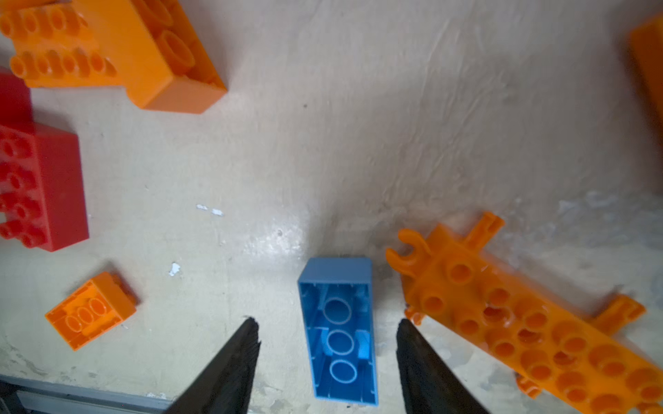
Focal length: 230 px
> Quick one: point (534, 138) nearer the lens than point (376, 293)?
yes
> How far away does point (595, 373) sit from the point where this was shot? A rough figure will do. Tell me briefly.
Roughly 0.09 metres from the viewpoint.
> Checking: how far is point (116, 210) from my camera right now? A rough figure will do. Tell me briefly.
Looks like 0.14 metres.
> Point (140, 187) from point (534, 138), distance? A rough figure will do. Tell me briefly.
Estimated: 0.19 metres.
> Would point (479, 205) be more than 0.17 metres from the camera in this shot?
no
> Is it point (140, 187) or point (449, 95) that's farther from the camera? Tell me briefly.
Point (140, 187), it's more distant.
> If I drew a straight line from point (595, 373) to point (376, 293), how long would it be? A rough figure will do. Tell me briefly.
0.09 metres
